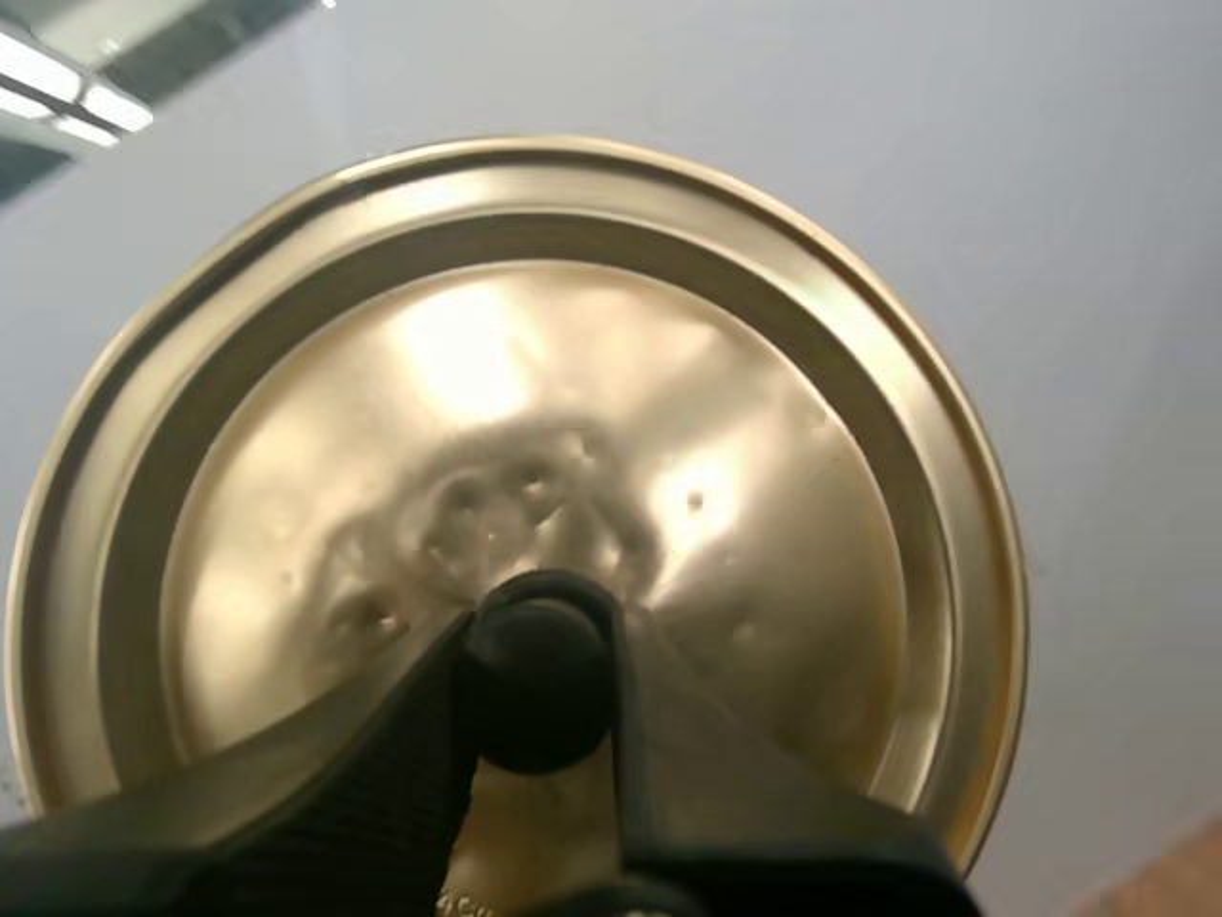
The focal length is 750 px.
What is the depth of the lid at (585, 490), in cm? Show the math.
Real size ≈ 16.4 cm
Endpoints: (50, 457), (1010, 517)
Size in pixels = √((1010 - 50)² + (517 - 457)²) = 962 px
Distance = focal length × real size / size in pixels = 750 × 16.4 / 962 = 12.8 cm
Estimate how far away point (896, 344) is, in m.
0.129
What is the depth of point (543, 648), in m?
0.114
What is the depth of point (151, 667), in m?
0.132
